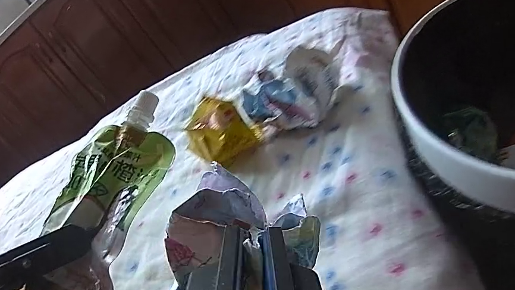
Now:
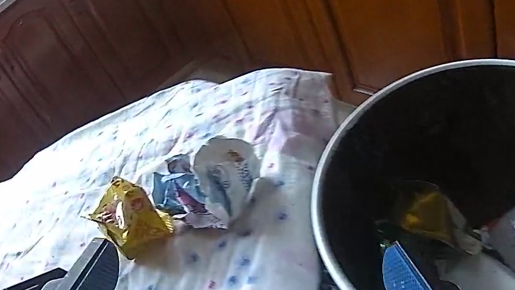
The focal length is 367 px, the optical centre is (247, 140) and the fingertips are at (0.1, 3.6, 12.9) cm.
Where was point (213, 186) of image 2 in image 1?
[302, 87]
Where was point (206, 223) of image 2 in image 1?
[297, 123]
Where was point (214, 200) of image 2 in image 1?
[304, 99]
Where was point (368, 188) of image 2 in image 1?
[435, 87]
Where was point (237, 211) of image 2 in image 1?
[324, 112]
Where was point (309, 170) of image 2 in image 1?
[382, 77]
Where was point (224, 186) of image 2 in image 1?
[312, 86]
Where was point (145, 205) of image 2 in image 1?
[235, 117]
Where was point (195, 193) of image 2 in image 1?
[286, 96]
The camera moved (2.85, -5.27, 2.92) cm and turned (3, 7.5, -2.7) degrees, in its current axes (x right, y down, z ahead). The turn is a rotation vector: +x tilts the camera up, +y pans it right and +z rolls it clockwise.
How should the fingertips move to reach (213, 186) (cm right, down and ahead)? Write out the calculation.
Same point in image 1: (302, 87)
Lens distortion: small
Without the rotation = (302, 87) rotated by (-3, -7.5, 2.7) degrees = (255, 108)
Disparity in y = 108 − 186 = -78 px
Pixels from centre = 108 − 140 = -32 px
Depth = (focal length × move down − pixels from centre × move ahead) / disparity = (367 × (-5.27) − (-32) × 2.92) / (-78) = (-1934.09 − (-93.44)) / (-78) = -1840.65 / (-78) = 23.6 cm
Right of the camera = (x − centre x) × depth / focal length = (213 − 247) × 23.6 / 367 = -2.2 cm
Down from the camera = (y − centre y) × depth / focal length = (186 − 140) × 23.6 / 367 = 3.0 cm
Offset = (right, down, depth) − fingertips = (-2.2, 3.0, 23.6) − (0.1, 3.6, 12.9) = (-2.3, -0.6, 10.7) cm
Between the fingers? no
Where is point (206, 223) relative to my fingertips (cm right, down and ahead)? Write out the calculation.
Same point in image 1: (297, 123)
Lens distortion: small
Without the rotation = (297, 123) rotated by (-3, -7.5, 2.7) degrees = (249, 144)
Disparity in y = 144 − 223 = -79 px
Pixels from centre = 144 − 140 = 4 px
Depth = (focal length × move down − pixels from centre × move ahead) / disparity = (367 × (-5.27) − 4 × 2.92) / (-79) = (-1934.09 − 11.68) / (-79) = -1945.77 / (-79) = 24.6 cm
Right of the camera = (x − centre x) × depth / focal length = (206 − 247) × 24.6 / 367 = -2.7 cm
Down from the camera = (y − centre y) × depth / focal length = (223 − 140) × 24.6 / 367 = 5.6 cm
Offset = (right, down, depth) − fingertips = (-2.7, 5.6, 24.6) − (0.1, 3.6, 12.9) = (-2.8, 2.0, 11.7) cm
Between the fingers? no
